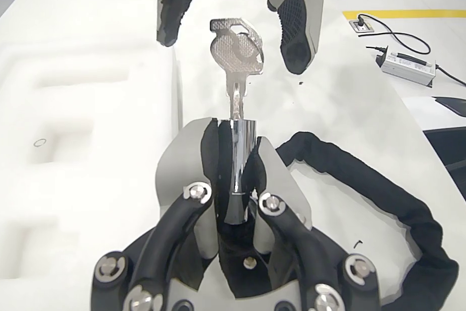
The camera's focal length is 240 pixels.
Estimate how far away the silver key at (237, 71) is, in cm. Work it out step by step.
Physical span ≈ 4.7 cm
Opposite edges: (235, 18), (240, 119)
Span in the image = √((240 - 235)² + (119 - 18)²) = 101 px
Depth = focal length × physical span / span in the image = 240 × 4.7 / 101 = 11.2 cm
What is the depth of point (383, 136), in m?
0.273
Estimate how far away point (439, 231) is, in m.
0.185
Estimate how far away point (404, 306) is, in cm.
16.3
